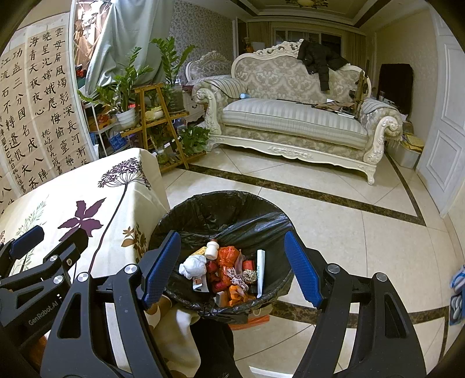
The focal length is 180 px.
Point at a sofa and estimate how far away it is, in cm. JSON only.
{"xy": [290, 116], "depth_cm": 127.5}
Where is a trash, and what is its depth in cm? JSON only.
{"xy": [229, 270], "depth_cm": 30.6}
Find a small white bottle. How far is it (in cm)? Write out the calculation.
Pixel: (212, 248)
Edge pixels: (209, 260), (215, 241)
Size in the image = sqrt((215 - 209)**2 + (260 - 241)**2) = 20 px
True size ~ 4.0 cm
Distance = focal length * true size / size in the image = 180 * 4.0 / 20 = 36.0 cm
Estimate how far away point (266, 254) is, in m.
0.328
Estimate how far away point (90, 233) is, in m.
0.217
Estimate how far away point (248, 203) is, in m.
0.403
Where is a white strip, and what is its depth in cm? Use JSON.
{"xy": [259, 272], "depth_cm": 30.2}
